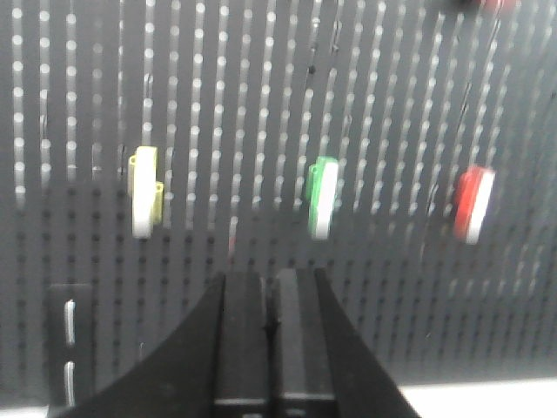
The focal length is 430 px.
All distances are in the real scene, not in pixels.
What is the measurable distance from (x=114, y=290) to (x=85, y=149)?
11.3cm

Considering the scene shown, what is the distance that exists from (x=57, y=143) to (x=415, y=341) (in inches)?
13.52

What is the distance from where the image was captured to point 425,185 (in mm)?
371

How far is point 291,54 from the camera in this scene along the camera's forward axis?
32.7 cm

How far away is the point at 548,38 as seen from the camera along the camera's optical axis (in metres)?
0.36

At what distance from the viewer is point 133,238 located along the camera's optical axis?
333mm

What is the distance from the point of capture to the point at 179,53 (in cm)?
31.2

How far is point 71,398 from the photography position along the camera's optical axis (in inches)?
12.88

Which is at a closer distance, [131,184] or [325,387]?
[325,387]

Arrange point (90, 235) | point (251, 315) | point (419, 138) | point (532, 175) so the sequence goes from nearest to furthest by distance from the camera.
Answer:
point (251, 315) → point (90, 235) → point (419, 138) → point (532, 175)

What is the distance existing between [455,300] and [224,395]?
1.263 ft

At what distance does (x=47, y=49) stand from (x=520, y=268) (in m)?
0.44

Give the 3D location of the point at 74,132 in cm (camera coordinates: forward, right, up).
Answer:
(31.1, -14.0, 4.2)

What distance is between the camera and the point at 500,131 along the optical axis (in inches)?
14.76

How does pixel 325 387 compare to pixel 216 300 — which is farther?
pixel 216 300

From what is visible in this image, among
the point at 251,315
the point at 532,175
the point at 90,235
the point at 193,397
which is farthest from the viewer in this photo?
the point at 532,175

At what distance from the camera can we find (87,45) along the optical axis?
0.990 ft

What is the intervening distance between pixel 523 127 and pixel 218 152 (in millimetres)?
266

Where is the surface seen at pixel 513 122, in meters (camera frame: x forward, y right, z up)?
(0.376, 0.213, 0.060)

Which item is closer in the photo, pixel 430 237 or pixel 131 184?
pixel 131 184

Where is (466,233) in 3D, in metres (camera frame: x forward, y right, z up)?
(0.389, 0.177, -0.039)

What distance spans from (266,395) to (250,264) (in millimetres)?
282

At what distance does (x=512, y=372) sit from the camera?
0.40 metres
